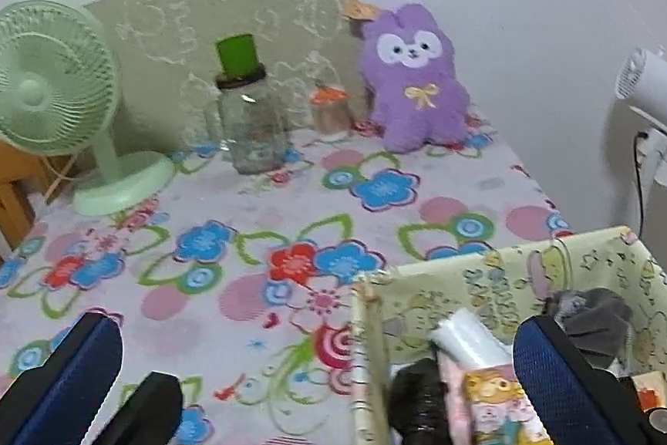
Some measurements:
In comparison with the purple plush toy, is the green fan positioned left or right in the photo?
left
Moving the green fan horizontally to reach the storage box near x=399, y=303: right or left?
right
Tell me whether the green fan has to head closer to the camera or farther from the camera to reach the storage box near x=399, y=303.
closer
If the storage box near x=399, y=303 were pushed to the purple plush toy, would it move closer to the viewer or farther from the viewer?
farther
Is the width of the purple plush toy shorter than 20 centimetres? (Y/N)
Y
